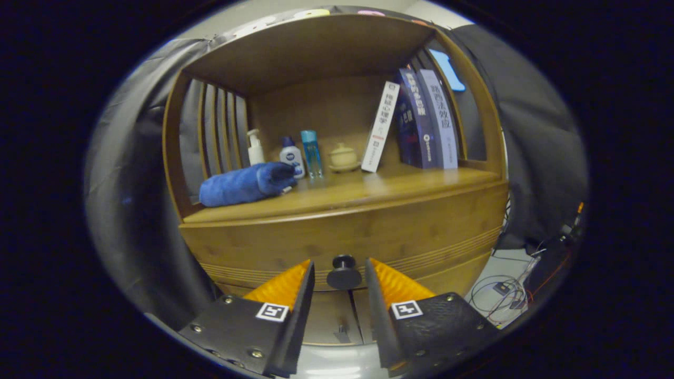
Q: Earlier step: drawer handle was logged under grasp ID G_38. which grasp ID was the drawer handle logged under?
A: G_38
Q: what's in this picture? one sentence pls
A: A gripper is in front of a wooden cabinet whose open shelf holds a rolled towel, some bottles, a small lidded pot and several books.
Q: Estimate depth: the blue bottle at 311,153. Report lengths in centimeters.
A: 44.3 cm.
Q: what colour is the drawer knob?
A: The drawer knob is black.
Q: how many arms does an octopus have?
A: An octopus has eight arms.
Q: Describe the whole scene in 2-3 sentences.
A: A wide fisheye view shows a wooden cabinet with an open shelf above a drawer, with the two gripper jaws reaching in from the bottom. Bottles and a rolled cloth sit on the left of the shelf, a small lidded pot is near the middle and books stand on the right. Dark fabric hangs on both sides, and some cables lie on the right.
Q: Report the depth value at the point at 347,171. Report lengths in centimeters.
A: 43.3 cm.
